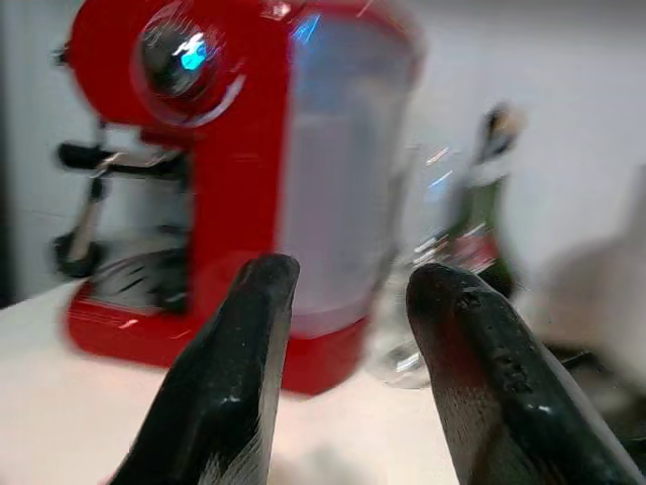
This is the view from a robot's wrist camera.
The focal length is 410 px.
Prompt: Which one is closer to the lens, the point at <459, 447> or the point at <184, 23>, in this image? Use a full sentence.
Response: Of the point at <459, 447> and the point at <184, 23>, the camera is closer to the point at <459, 447>.

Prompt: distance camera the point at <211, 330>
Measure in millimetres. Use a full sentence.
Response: The camera sees the point at <211, 330> at a depth of 66 mm.

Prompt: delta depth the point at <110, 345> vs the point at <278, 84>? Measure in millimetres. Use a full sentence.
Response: The depth gap between the point at <278, 84> and the farther point at <110, 345> is 64 mm.

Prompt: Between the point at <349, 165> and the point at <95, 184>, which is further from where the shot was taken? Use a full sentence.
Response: As for the point at <95, 184> and the point at <349, 165>, the farther away is the point at <95, 184>.

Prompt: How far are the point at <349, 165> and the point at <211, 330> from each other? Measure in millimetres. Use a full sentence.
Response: The point at <349, 165> and the point at <211, 330> are 216 mm apart.

